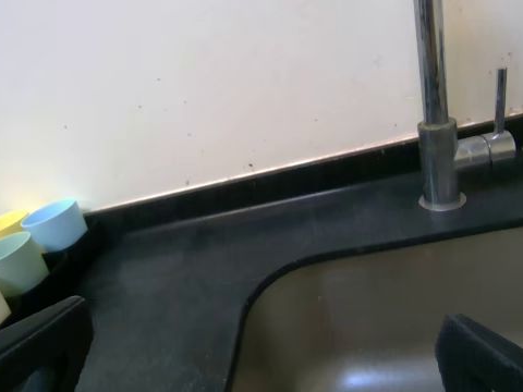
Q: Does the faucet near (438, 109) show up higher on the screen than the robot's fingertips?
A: yes
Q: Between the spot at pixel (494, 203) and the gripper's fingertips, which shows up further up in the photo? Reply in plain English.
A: The spot at pixel (494, 203) is further up in the photo.
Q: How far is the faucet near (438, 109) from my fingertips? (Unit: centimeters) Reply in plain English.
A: roughly 33.5 centimetres
